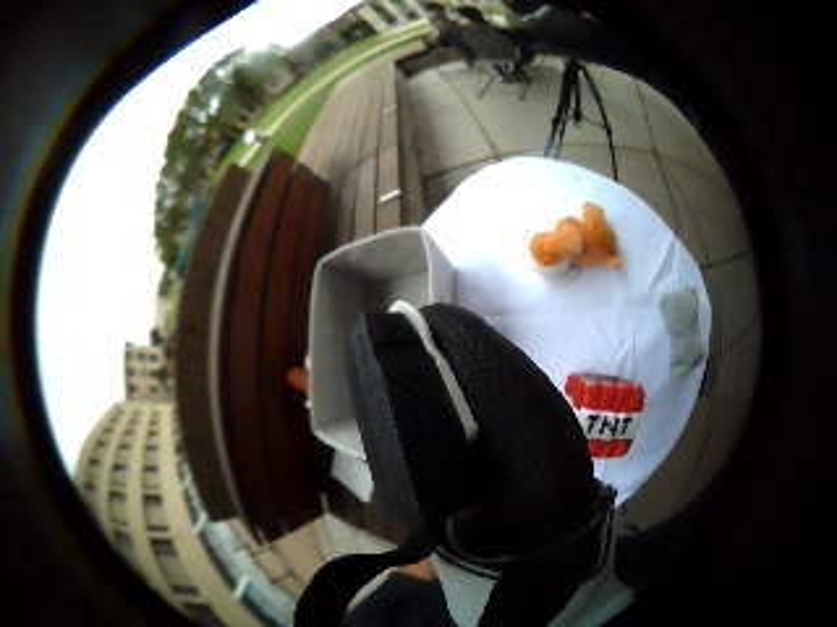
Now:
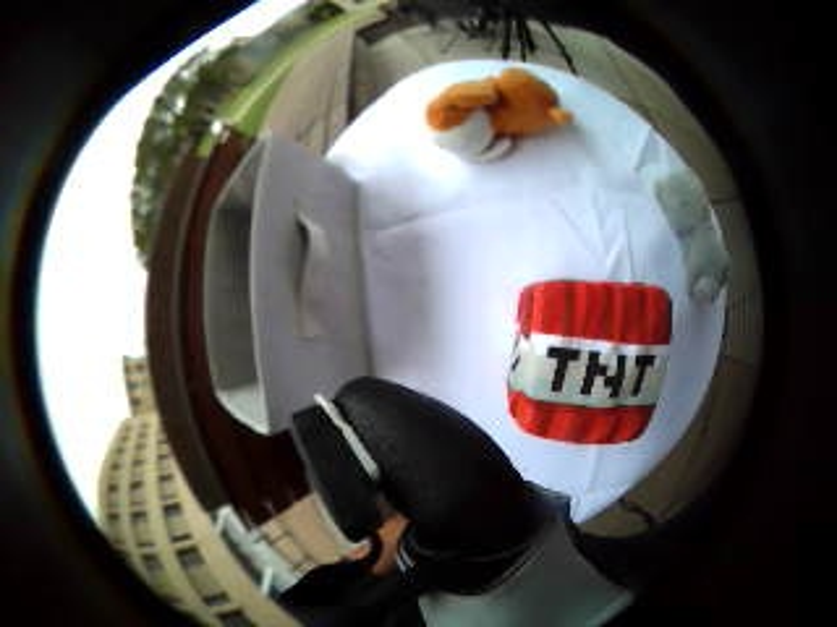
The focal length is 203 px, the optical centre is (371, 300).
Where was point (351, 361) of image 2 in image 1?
hidden
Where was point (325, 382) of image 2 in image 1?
hidden
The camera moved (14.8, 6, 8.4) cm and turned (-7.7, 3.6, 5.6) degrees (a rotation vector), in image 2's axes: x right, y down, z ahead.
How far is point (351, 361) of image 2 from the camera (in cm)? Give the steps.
Same point in image 1: hidden, so can't triangulate
Depth ≈ 24.4 cm
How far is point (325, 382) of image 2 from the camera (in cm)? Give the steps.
Same point in image 1: hidden, so can't triangulate
Depth ≈ 21.1 cm
